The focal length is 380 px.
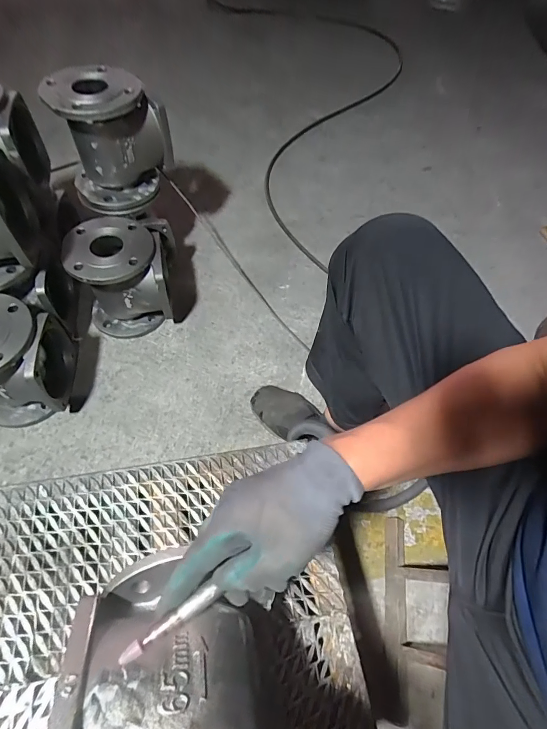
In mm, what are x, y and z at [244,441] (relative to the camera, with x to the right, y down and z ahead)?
(-59, 153, 769)

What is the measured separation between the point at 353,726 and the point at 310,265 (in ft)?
2.791

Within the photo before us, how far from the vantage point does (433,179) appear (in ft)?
3.692

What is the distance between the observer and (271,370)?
84.7 cm

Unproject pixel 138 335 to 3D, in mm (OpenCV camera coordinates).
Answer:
(-306, -65, 867)

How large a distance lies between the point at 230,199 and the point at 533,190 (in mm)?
892

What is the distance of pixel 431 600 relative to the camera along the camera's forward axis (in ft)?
2.140

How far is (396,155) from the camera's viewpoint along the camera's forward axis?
1.082m

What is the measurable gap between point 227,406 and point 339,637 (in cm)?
45.7

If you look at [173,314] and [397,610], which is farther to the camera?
[173,314]

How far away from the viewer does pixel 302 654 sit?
0.443 m

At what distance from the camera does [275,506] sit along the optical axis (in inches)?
11.34

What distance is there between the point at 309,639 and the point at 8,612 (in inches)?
13.95

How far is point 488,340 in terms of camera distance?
0.436 metres

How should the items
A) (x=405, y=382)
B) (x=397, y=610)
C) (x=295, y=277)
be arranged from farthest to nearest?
(x=295, y=277) → (x=397, y=610) → (x=405, y=382)

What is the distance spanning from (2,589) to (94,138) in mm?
715

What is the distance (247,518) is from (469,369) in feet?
0.731

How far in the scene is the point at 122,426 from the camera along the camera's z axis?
76.9 centimetres

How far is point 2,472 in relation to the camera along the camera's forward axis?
0.711m

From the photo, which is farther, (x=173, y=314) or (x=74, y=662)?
(x=173, y=314)

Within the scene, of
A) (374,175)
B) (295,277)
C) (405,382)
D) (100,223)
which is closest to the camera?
(405,382)

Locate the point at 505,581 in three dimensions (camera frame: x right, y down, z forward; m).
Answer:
(0.195, 0.183, 0.323)

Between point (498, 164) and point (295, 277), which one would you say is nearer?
point (295, 277)
